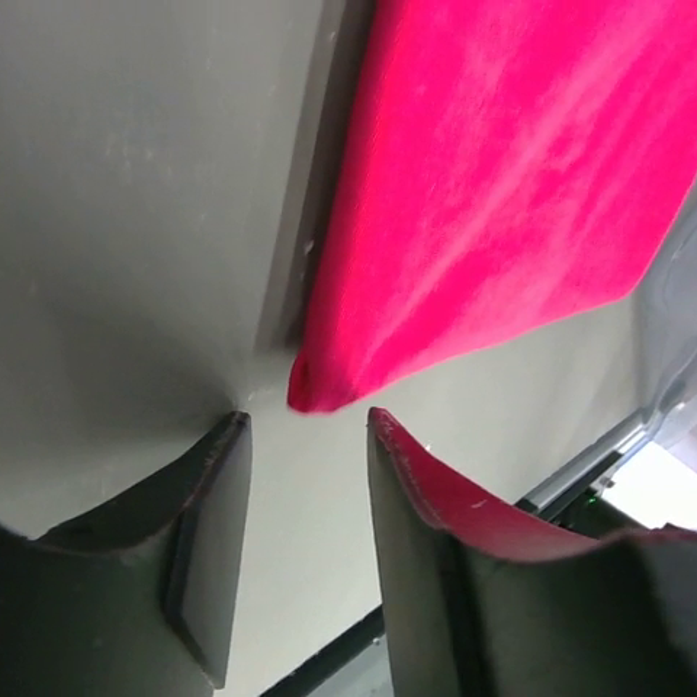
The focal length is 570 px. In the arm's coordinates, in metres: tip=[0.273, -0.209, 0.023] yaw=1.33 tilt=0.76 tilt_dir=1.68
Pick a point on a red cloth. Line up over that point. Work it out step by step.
Red cloth: at (529, 141)
Going straight down, the gripper lands at: (295, 414)
Error right in the image ~ 0.080 m
Error up in the image ~ 0.058 m
Image right, in the arm's axes = (cos(yaw), sin(yaw)) = (cos(1.33), sin(1.33)) = (0.238, 0.971)
Image up, in the arm's axes = (-sin(yaw), cos(yaw)) = (-0.971, 0.238)
Move = error right * image right + error up * image up = 0.080 * (0.238, 0.971) + 0.058 * (-0.971, 0.238) = (-0.037, 0.091) m
Target = tip + move = (0.273, -0.209) + (-0.037, 0.091) = (0.236, -0.118) m
Distance to move = sqrt((-0.037)**2 + 0.091**2) = 0.098 m
Lined up already (within 0.02 m)? 0.098 >= 0.02, so no
